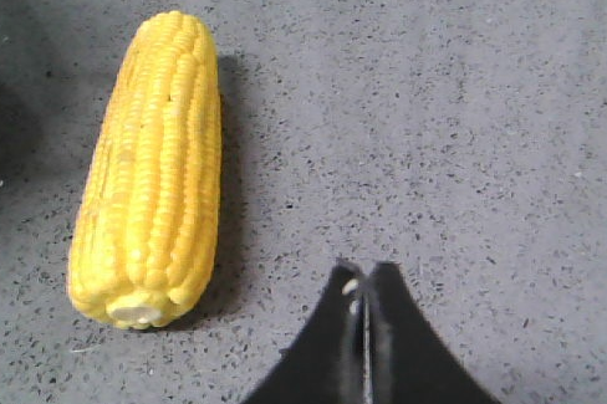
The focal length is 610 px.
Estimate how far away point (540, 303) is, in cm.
23.9
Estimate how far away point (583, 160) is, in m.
0.29
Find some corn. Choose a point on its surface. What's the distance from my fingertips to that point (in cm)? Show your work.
Where the fingertips would meet: at (367, 306), depth: about 11.7 cm
Corn: at (151, 169), depth: about 23.0 cm
Ahead = object depth - fingertip depth = 23.0 - 11.7 = 11.3 cm
Right of the fingertips: about -8.1 cm
Down from the fingertips: about -2.1 cm
Straight-line distance = sqrt(ahead^2 + right^2 + down^2) = sqrt(11.3^2 + (-8.1)^2 + (-2.1)^2) = 14.1 cm
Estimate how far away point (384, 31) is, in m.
0.36
